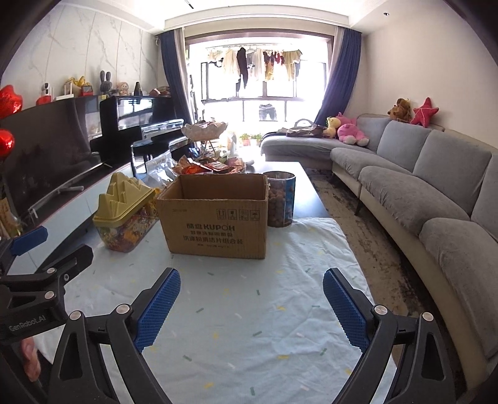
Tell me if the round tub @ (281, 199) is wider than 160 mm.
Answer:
No.
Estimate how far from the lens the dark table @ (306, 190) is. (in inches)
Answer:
Roughly 30.6 in from the viewpoint.
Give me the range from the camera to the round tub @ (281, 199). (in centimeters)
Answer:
It's roughly 49.6 cm from the lens.
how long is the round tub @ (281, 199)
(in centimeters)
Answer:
It's 16.5 cm long.
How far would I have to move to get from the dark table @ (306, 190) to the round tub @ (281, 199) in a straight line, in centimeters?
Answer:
Roughly 32.6 cm.
